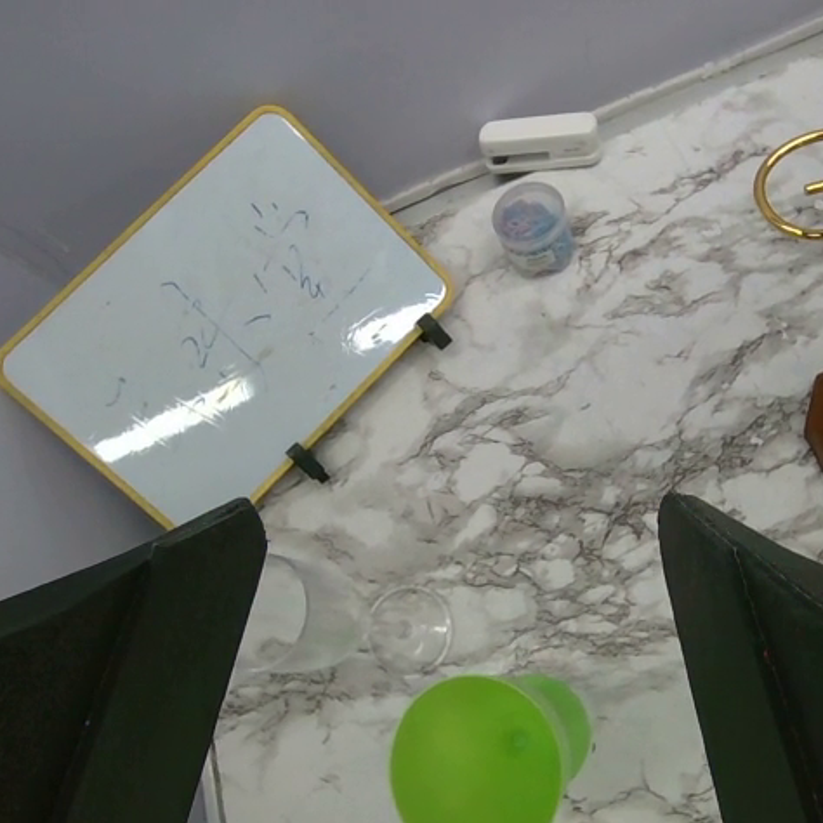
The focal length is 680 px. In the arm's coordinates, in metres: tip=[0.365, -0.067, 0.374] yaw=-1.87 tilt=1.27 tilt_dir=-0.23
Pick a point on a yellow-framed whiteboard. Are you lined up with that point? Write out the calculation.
Yellow-framed whiteboard: at (233, 322)
Spot straight below the gripper: (596, 640)
Error right in the image ≈ -0.258 m
Error up in the image ≈ 0.236 m
Image right, in the arm's axes = (cos(yaw), sin(yaw)) = (cos(-1.87), sin(-1.87)) = (-0.295, -0.956)
Image up, in the arm's axes = (-sin(yaw), cos(yaw)) = (0.956, -0.295)
Move = error right × image right + error up × image up = -0.258 × (-0.295, -0.956) + 0.236 × (0.956, -0.295) = (0.302, 0.177) m
Goal = tip + move = (0.365, -0.067) + (0.302, 0.177) = (0.667, 0.110) m
Distance to move = √(0.302² + 0.177²) = 0.350 m
Lined up (within 0.02 m)? 0.350 ≥ 0.02, so no
